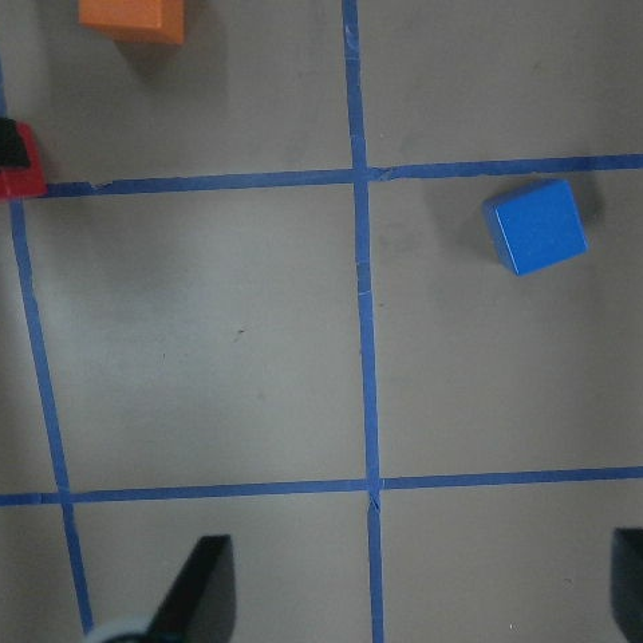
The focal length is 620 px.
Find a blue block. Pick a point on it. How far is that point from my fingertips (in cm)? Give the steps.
Where the fingertips would meet: at (418, 545), depth ≈ 16.0 cm
Blue block: at (535, 221), depth ≈ 39.7 cm
Ahead = object depth - fingertip depth = 39.7 - 16.0 = 23.7 cm
Right of the fingertips ≈ 9.2 cm
Down from the fingertips ≈ -12.1 cm
Straight-line distance = sqrt(ahead^2 + right^2 + down^2) = sqrt(23.7^2 + 9.2^2 + (-12.1)^2) = 28.2 cm
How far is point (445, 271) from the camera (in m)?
0.456
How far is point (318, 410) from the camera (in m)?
0.481
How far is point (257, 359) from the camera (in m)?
0.471
